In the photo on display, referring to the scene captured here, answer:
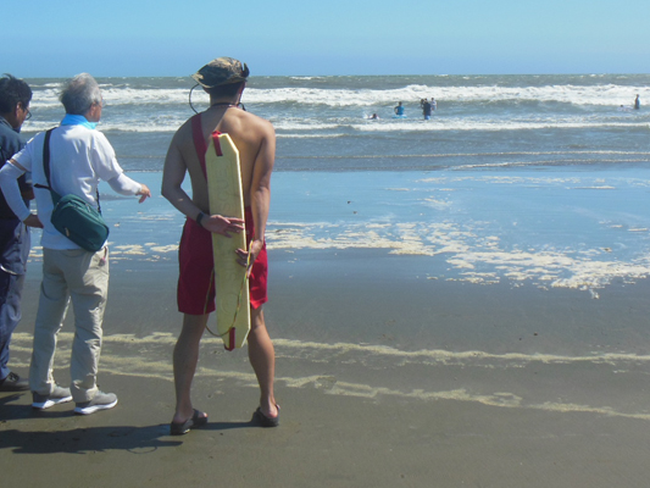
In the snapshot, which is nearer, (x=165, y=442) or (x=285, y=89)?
(x=165, y=442)

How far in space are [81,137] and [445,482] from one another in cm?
221

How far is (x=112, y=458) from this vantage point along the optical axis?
3.11 meters

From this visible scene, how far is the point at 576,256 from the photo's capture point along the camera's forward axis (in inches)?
268

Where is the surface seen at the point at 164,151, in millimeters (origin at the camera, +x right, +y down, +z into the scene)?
(-4394, -2513, 19464)

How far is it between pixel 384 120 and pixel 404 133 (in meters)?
7.00

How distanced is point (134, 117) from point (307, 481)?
3001 cm

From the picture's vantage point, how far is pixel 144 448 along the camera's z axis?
3209 mm

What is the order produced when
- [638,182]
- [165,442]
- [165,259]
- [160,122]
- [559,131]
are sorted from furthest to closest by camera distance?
[160,122] > [559,131] > [638,182] > [165,259] > [165,442]

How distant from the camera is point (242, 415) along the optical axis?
3.59m

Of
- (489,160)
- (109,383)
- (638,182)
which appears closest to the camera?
(109,383)

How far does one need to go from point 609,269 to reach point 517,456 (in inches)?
146

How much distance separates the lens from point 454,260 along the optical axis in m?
6.74

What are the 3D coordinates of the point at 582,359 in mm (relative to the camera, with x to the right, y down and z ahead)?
(1544, 692, 4332)

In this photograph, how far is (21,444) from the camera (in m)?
3.23

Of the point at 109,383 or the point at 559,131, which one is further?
the point at 559,131

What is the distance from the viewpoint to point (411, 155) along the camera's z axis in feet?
58.6

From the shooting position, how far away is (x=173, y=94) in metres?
43.3

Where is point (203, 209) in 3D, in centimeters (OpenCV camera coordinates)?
(-55, -16, 323)

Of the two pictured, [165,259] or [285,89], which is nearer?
[165,259]

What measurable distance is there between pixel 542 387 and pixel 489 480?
1.12 m

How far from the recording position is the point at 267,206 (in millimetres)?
3257

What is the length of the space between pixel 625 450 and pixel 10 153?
11.0 feet
